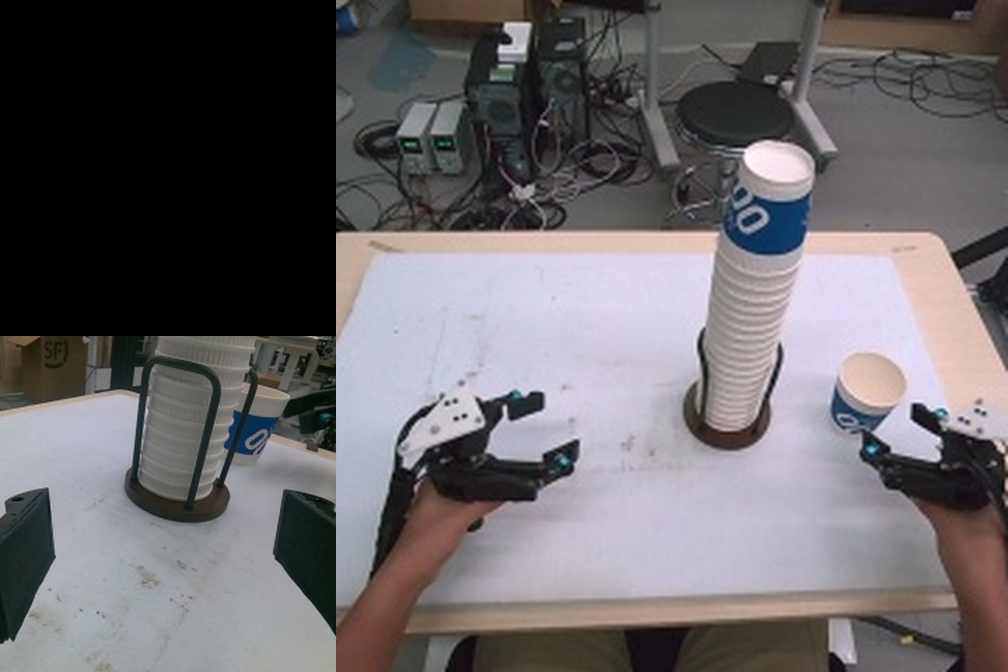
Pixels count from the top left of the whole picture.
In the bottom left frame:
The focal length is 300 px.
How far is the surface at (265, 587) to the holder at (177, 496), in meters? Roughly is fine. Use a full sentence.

Taking depth into account, the surface at (265, 587) and the holder at (177, 496) are 0.10 m apart.

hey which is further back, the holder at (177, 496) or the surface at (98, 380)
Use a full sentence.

Seen from the camera, of the holder at (177, 496) and the surface at (98, 380) the further one is the surface at (98, 380).

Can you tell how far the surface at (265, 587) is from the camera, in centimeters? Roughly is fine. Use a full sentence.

From where the picture was taken, the surface at (265, 587) is about 23 cm away.

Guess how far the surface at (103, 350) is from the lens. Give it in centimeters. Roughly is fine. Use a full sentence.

The surface at (103, 350) appears at a camera distance of 219 cm.

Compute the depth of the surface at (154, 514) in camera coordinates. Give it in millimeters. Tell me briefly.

The surface at (154, 514) is at a depth of 274 mm.

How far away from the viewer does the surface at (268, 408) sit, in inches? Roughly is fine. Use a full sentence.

The camera sees the surface at (268, 408) at a depth of 14 in.

